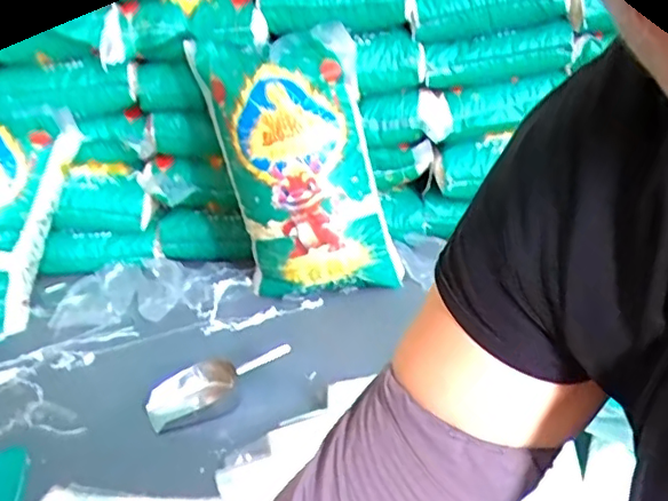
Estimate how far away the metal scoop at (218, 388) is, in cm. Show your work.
Edges: (148, 399), (290, 351)
Actual size ≈ 27.9 cm
Apparent size = sqrt((290 - 148)^2 + (399 - 351)^2) = 150 px
Focal length ≈ 650 px
Depth = focal length * actual size / apparent size = 650 * 27.9 / 150 = 120.9 cm
